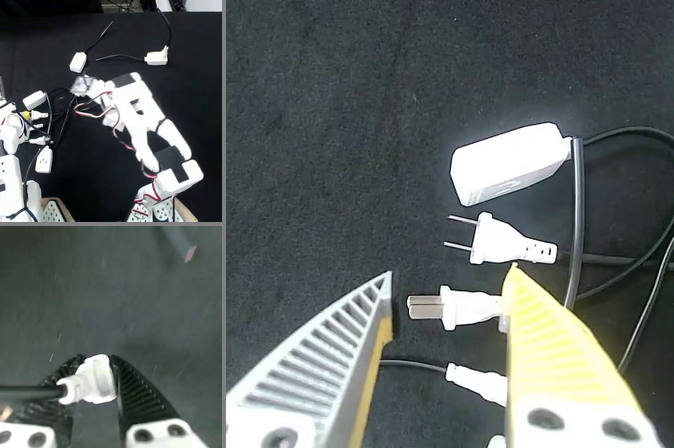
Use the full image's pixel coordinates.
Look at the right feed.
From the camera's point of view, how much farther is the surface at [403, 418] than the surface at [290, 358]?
3.9 inches
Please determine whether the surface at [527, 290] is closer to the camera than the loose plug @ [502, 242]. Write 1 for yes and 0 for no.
1
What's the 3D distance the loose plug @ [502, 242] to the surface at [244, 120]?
5.7 inches
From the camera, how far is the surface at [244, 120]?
8.3 inches
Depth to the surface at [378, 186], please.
8.2 inches
